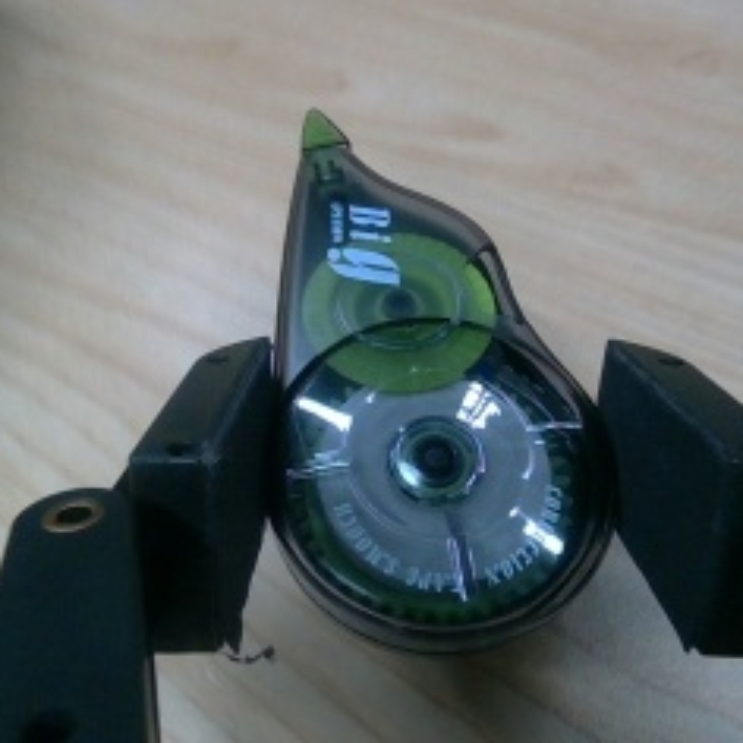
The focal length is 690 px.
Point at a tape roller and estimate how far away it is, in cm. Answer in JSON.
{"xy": [445, 499], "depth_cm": 7.9}
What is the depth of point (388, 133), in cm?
19.2
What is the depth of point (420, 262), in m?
0.095
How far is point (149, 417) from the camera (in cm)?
14.4
